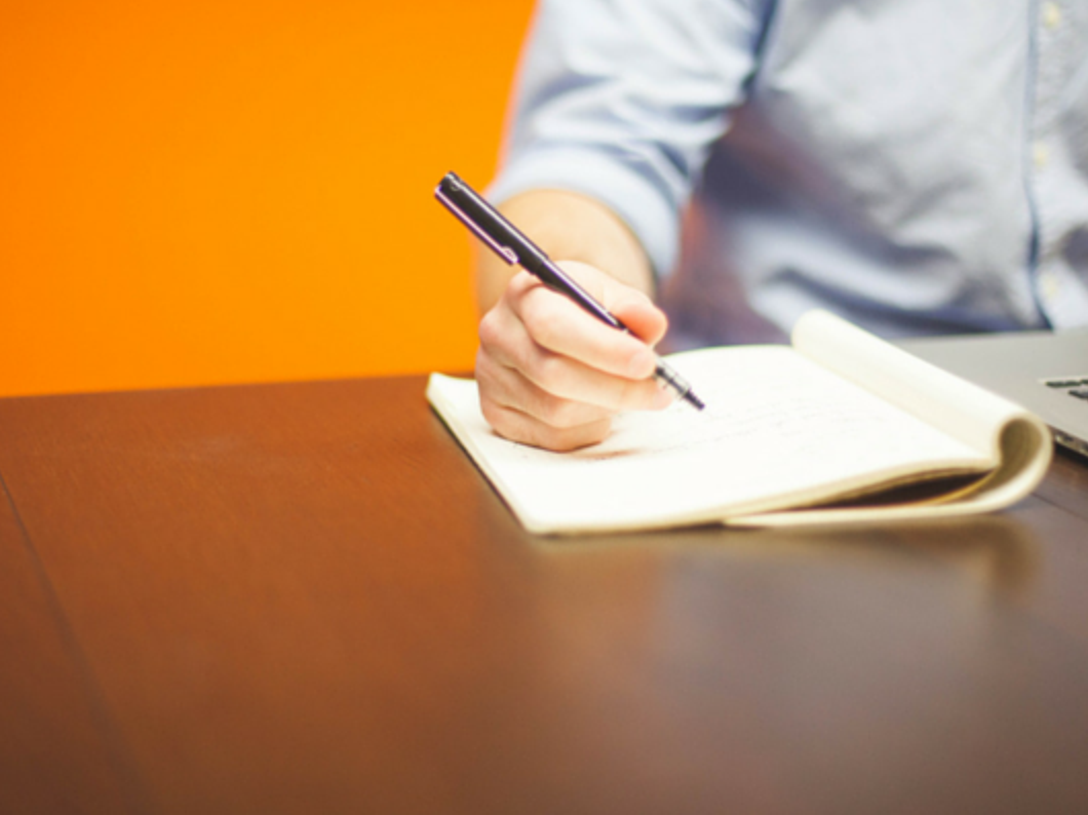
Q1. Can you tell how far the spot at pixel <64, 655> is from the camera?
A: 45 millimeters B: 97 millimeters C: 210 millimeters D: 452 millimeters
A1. D

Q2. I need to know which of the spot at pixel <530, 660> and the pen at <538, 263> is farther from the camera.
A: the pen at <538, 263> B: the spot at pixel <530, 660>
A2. A

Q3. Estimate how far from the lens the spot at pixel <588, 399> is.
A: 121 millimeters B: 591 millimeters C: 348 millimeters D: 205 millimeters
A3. B

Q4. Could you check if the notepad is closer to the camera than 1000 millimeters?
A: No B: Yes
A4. B

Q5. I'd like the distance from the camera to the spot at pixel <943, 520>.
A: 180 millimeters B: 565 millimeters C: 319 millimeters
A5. B

